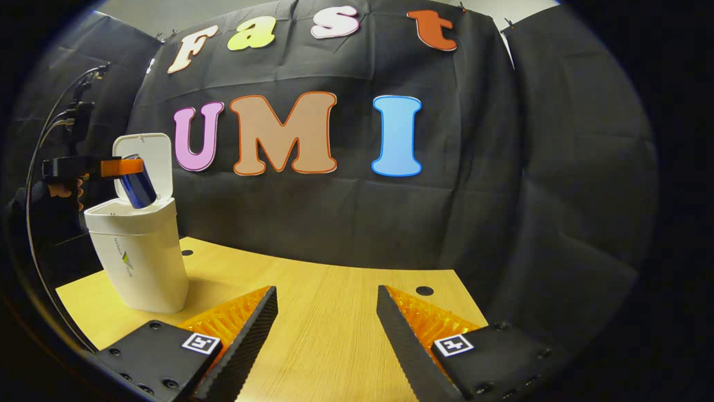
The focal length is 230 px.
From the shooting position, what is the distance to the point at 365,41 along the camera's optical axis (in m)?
0.57

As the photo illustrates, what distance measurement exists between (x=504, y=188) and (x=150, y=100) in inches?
60.91

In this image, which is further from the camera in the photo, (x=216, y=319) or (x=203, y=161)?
(x=203, y=161)

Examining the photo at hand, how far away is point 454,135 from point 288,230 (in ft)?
2.04

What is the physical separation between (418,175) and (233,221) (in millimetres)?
640

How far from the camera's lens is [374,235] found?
689 mm

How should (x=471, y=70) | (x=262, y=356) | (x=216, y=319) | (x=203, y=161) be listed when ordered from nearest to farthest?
(x=216, y=319)
(x=262, y=356)
(x=471, y=70)
(x=203, y=161)

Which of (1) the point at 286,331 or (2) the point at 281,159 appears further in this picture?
(2) the point at 281,159

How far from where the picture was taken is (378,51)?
1.887 feet

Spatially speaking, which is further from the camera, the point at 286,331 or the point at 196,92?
the point at 196,92

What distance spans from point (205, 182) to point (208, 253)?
300 millimetres

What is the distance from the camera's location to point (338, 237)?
700mm

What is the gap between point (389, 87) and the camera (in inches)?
23.59

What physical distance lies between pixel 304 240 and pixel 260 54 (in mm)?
776

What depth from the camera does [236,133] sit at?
651 millimetres

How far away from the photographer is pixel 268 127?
0.64 meters

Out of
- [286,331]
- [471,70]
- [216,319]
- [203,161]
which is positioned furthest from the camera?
[203,161]

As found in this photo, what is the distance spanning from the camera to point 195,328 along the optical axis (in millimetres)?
69

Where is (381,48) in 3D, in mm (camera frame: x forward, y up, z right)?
(573, 554, 103)

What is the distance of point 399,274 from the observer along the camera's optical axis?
68.3 centimetres

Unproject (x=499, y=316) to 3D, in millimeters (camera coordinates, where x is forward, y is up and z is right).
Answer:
(641, -495, 588)

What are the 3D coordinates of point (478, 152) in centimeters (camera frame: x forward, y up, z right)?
(61.7, 17.0, 38.1)

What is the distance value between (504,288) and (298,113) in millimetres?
996
